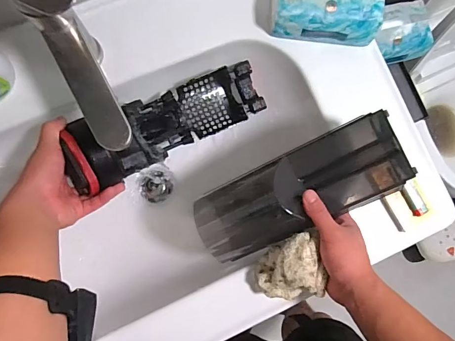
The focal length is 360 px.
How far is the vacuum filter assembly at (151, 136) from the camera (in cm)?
54.1
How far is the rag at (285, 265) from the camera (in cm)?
46.2
